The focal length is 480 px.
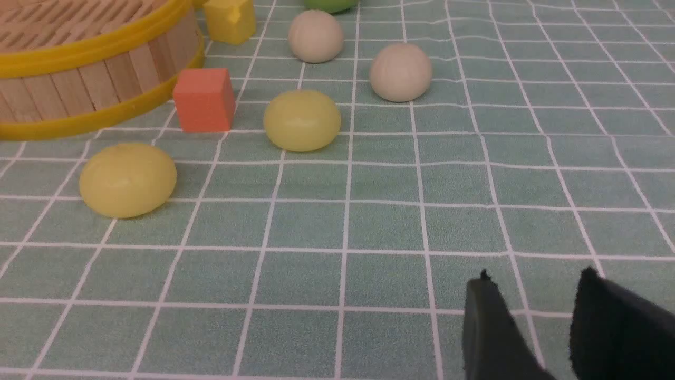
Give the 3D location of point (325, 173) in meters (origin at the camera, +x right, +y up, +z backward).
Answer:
(-0.015, 0.018, -0.331)

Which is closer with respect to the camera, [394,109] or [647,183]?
[647,183]

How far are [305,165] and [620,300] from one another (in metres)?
0.260

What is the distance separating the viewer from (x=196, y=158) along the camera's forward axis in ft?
1.131

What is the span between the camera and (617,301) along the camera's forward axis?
9.5cm

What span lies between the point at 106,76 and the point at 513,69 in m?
0.335

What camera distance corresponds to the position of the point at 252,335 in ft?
0.797

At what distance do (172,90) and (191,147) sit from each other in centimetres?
7.5

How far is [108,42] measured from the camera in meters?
0.341

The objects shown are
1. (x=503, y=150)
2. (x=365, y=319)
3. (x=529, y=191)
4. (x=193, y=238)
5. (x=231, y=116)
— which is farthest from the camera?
(x=231, y=116)

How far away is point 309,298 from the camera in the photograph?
0.258m

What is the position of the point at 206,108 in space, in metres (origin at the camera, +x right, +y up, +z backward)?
(-0.104, 0.066, -0.353)

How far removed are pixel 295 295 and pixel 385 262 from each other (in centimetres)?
5.4

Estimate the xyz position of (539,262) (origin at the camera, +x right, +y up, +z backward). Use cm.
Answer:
(10.9, -3.6, -27.2)

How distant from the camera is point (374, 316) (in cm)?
24.9

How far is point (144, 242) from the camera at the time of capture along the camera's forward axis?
11.36 inches

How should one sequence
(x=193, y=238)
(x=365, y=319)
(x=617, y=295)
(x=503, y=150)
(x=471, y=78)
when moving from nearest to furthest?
(x=617, y=295), (x=365, y=319), (x=193, y=238), (x=503, y=150), (x=471, y=78)

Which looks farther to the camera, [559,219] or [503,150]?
[503,150]

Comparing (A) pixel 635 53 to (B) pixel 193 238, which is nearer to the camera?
(B) pixel 193 238

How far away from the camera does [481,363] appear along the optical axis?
0.082 meters

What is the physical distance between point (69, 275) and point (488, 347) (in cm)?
26.1

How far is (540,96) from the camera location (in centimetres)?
39.7

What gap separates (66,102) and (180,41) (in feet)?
0.334
